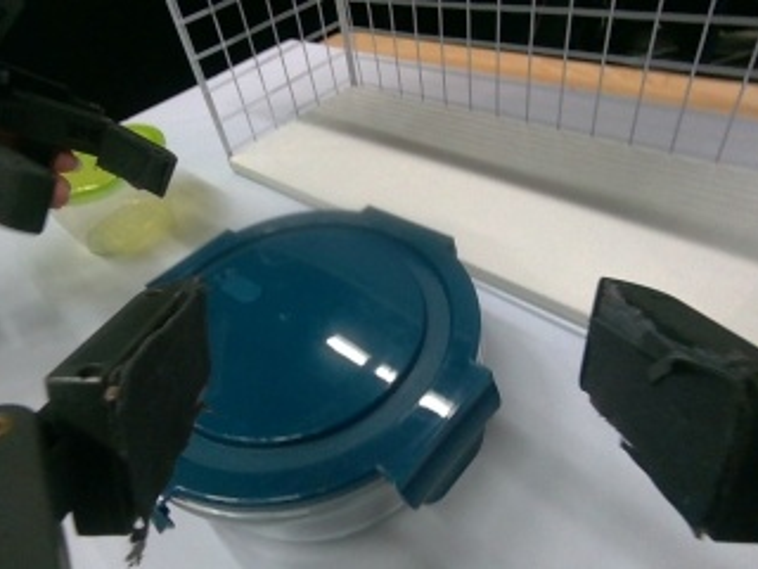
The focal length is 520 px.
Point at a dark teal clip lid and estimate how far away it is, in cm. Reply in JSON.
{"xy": [328, 356], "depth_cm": 18.5}
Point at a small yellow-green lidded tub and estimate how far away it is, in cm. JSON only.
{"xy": [112, 200], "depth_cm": 34.7}
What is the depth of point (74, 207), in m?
0.345
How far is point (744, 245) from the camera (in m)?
0.257
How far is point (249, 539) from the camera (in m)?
0.211
